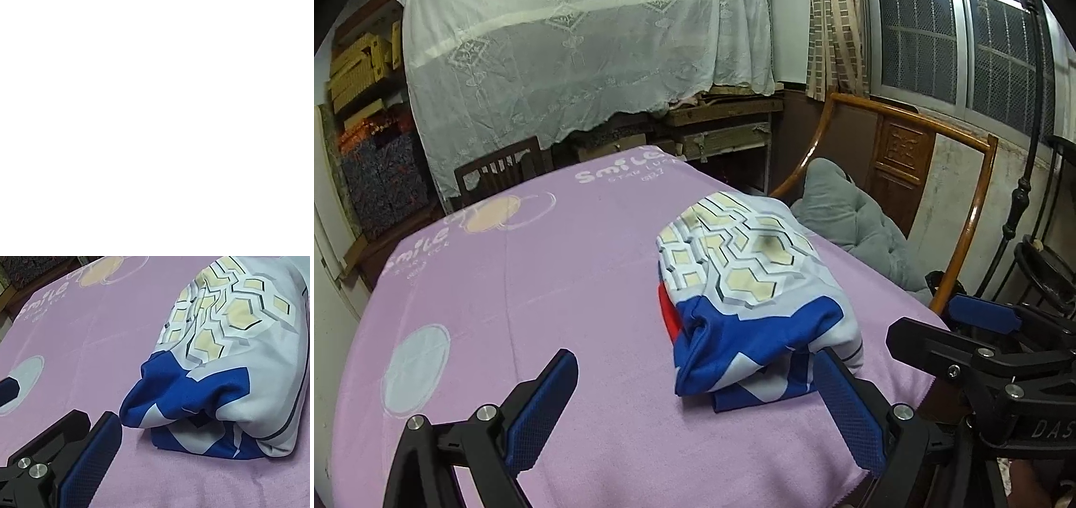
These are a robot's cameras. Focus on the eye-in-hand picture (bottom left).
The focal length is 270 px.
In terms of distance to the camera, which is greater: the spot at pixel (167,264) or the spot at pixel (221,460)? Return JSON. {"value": "spot at pixel (167,264)"}
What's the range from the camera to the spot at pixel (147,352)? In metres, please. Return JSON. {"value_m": 0.356}
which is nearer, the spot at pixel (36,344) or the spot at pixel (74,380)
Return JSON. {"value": "spot at pixel (74,380)"}
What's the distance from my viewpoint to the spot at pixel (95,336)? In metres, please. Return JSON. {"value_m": 0.458}
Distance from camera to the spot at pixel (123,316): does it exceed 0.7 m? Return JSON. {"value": false}
